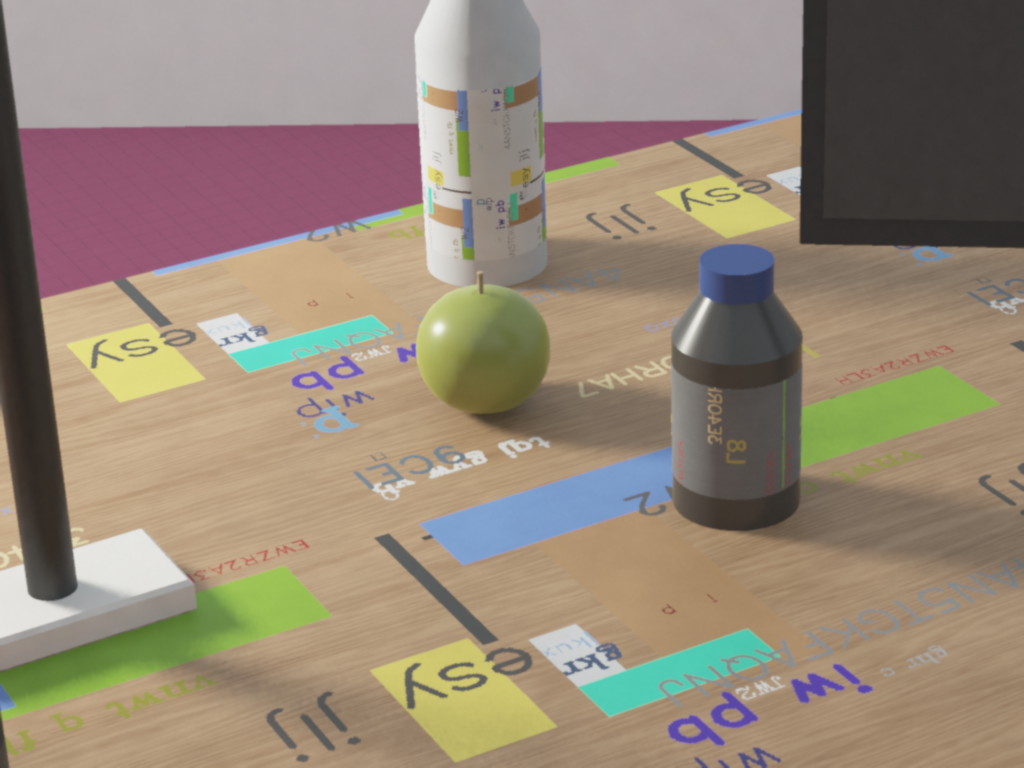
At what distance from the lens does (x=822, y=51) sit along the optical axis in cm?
99.5

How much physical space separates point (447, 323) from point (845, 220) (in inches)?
8.53

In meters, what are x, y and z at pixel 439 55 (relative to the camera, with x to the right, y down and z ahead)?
(-0.034, -0.156, 1.265)

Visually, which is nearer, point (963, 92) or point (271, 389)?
point (963, 92)

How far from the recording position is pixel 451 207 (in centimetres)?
129.9

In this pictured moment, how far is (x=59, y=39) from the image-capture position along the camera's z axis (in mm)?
3574

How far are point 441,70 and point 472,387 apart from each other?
0.593 ft

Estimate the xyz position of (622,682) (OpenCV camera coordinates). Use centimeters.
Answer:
(4.2, 11.2, 100.4)

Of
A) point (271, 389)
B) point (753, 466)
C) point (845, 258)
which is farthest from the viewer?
point (845, 258)

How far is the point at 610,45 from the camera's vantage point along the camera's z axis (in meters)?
3.533

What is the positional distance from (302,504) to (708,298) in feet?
0.649

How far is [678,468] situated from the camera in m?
1.104

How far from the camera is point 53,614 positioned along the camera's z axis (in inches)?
40.64

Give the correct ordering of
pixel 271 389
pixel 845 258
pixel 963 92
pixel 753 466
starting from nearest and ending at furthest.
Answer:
pixel 963 92 < pixel 753 466 < pixel 271 389 < pixel 845 258

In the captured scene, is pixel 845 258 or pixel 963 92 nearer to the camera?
pixel 963 92

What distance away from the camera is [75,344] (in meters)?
1.275

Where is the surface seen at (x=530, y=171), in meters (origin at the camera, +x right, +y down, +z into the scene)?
(0.009, -0.103, 1.298)

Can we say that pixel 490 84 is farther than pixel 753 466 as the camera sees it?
Yes

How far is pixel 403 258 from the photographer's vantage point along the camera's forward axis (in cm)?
134.9

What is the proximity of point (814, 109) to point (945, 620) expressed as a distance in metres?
0.204

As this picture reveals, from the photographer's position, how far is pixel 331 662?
3.355ft

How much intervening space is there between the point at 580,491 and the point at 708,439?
0.075m

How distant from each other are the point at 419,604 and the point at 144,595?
0.354 ft
